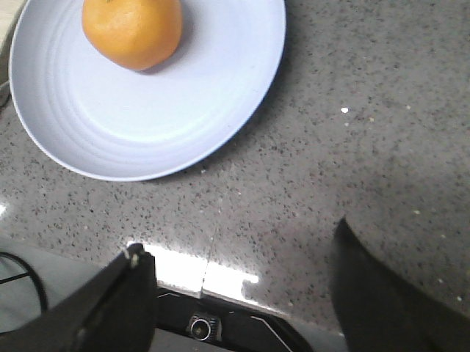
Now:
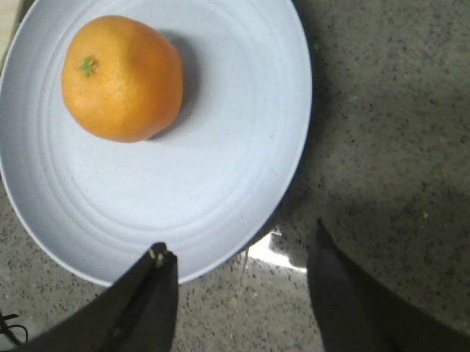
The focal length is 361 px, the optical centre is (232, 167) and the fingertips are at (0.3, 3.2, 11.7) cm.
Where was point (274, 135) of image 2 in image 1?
[255, 65]
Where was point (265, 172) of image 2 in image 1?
[248, 92]
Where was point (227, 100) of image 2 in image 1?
[216, 42]
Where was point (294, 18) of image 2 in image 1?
out of view
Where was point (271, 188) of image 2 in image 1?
[252, 102]
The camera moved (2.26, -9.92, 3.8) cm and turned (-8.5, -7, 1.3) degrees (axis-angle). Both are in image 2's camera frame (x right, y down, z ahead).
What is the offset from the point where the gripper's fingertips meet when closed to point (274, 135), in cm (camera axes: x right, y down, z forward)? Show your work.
Same point in image 1: (255, 65)
Lens distortion: small
Without the rotation = (255, 65) rotated by (8.5, 7, -1.3) degrees = (299, 1)
Shift in y = 1 − 135 = -134 px
Pixels from centre = 1 − 167 = -166 px
Depth = (focal length × move down − pixels from centre × move ahead) / shift = (361 × (-9.92) − (-166) × 3.8) / (-134) = (-3581.12 − (-630.8)) / (-134) = -2950.32 / (-134) = 22.0 cm
Right of the camera = (x − centre x) × depth / focal length = (274 − 232) × 22.0 / 361 = 2.6 cm
Down from the camera = (y − centre y) × depth / focal length = (135 − 167) × 22.0 / 361 = -2.0 cm
Offset = (right, down, depth) − fingertips = (2.6, -2.0, 22.0) − (0.3, 3.2, 11.7) = (2.3, -5.2, 10.3) cm
Would closing now pinch that exact spot? no
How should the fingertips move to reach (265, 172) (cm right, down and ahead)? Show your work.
Same point in image 1: (248, 92)
Lens distortion: small
Without the rotation = (248, 92) rotated by (8.5, 7, -1.3) degrees = (292, 32)
Shift in y = 32 − 172 = -140 px
Pixels from centre = 32 − 167 = -135 px
Depth = (focal length × move down − pixels from centre × move ahead) / shift = (361 × (-9.92) − (-135) × 3.8) / (-140) = (-3581.12 − (-513)) / (-140) = -3068.12 / (-140) = 21.9 cm
Right of the camera = (x − centre x) × depth / focal length = (265 − 232) × 21.9 / 361 = 2.0 cm
Down from the camera = (y − centre y) × depth / focal length = (172 − 167) × 21.9 / 361 = 0.3 cm
Offset = (right, down, depth) − fingertips = (2.0, 0.3, 21.9) − (0.3, 3.2, 11.7) = (1.7, -2.9, 10.2) cm
Would closing now pinch that exact spot? no
